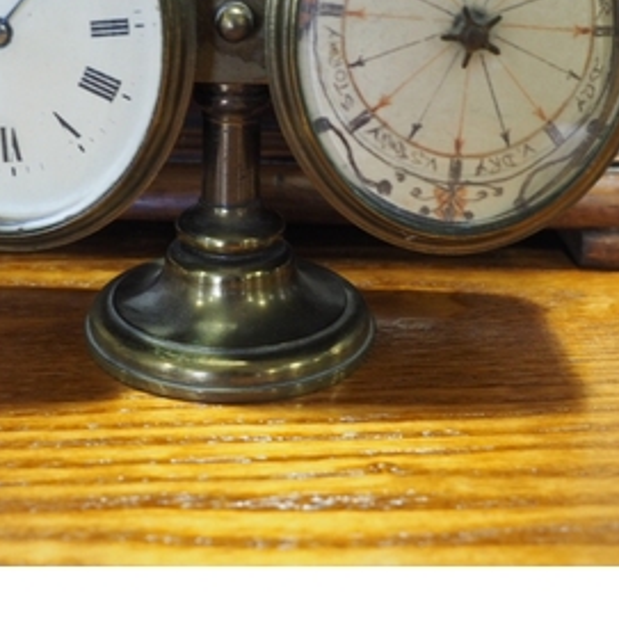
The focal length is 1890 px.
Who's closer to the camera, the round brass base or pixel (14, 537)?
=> Pixel (14, 537)
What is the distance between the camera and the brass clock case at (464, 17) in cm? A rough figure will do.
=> ~44 centimetres
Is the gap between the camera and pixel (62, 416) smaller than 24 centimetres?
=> No
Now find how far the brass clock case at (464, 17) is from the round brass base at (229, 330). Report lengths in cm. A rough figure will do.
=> ~9 centimetres
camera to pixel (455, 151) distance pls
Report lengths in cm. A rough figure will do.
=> ~44 centimetres
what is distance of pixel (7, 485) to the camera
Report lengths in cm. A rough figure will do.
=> ~41 centimetres
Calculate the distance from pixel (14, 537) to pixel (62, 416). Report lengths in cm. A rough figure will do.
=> ~5 centimetres
